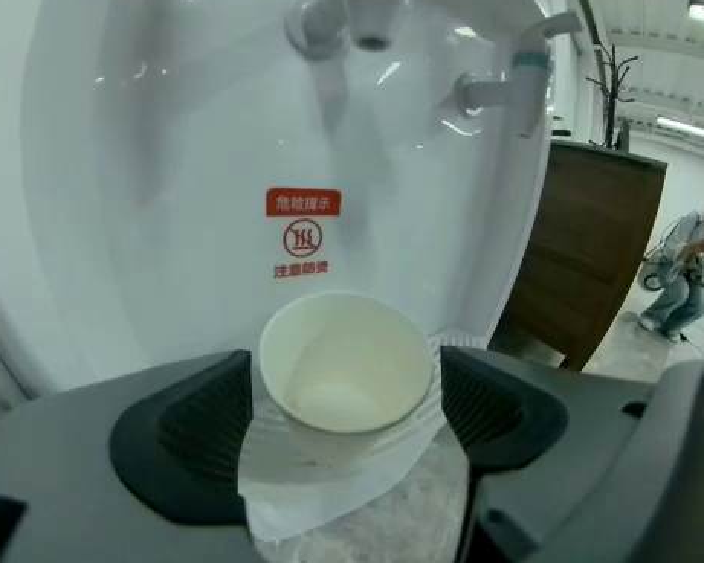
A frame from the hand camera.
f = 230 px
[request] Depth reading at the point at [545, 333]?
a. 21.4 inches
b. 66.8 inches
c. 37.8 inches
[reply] a. 21.4 inches
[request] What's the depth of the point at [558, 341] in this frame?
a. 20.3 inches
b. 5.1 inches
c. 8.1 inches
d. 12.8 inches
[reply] a. 20.3 inches
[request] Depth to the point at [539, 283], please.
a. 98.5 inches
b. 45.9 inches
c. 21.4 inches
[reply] c. 21.4 inches
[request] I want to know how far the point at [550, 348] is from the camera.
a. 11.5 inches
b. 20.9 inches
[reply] b. 20.9 inches
